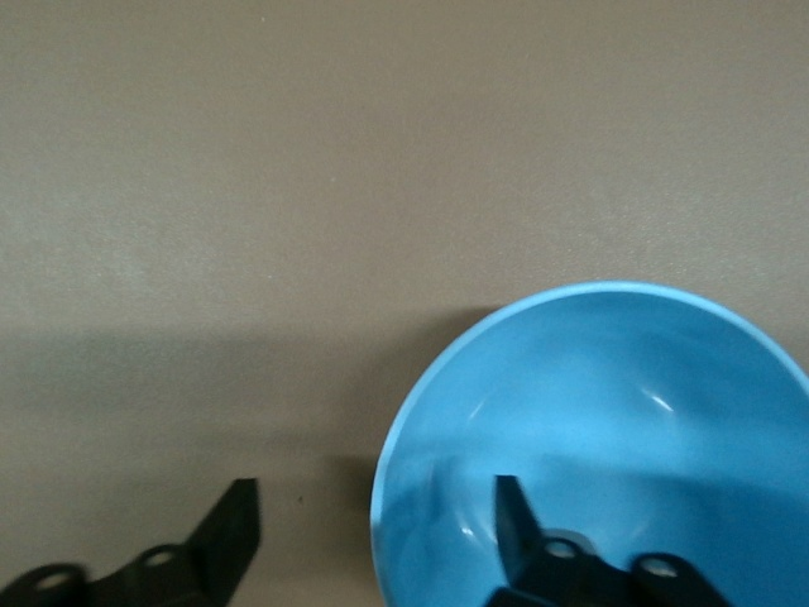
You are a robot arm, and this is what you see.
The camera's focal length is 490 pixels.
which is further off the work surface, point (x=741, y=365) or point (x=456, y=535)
point (x=741, y=365)
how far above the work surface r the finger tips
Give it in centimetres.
2.4
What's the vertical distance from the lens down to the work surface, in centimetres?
18.9
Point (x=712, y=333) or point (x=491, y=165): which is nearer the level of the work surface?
point (x=491, y=165)
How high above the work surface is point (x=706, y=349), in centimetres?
4.0
